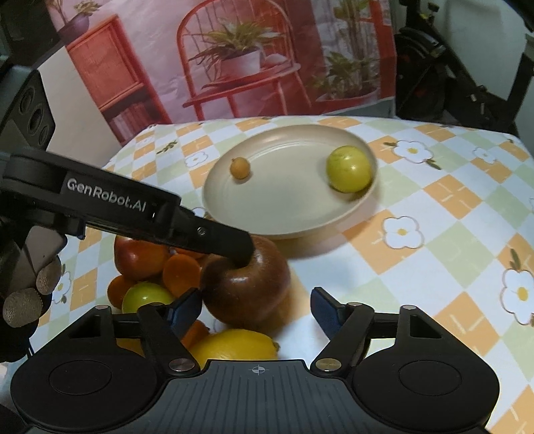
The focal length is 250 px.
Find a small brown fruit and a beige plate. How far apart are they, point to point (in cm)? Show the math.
Small brown fruit: at (240, 168), depth ≈ 29.5 cm
Beige plate: at (286, 198), depth ≈ 26.5 cm
Difference across the image ≈ 6.6 cm
Depth difference = 29.5 - 26.5 = 3.0 cm
Distance = sqrt(difference across the image^2 + depth difference^2) = sqrt(6.6^2 + 3.0^2) = 7.2 cm
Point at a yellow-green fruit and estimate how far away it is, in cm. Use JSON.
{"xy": [349, 171], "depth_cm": 22.0}
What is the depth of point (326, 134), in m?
0.299
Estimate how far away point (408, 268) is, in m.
0.176
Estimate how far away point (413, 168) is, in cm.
24.5
